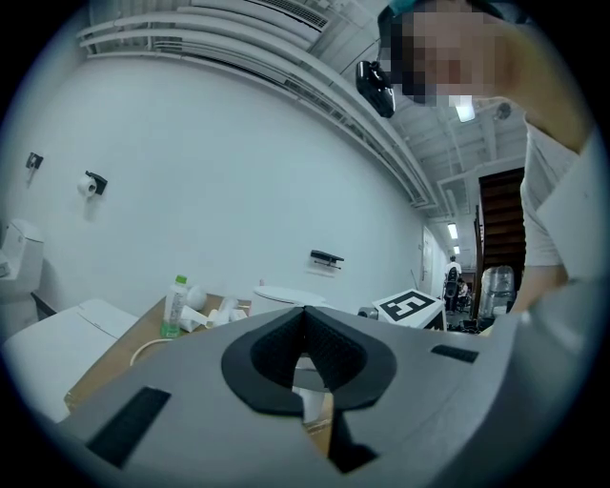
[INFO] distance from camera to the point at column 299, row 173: 112.8 cm.
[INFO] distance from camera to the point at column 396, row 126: 140.1 cm.
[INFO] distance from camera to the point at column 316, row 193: 120.4 cm.
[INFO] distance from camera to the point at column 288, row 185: 107.1 cm.
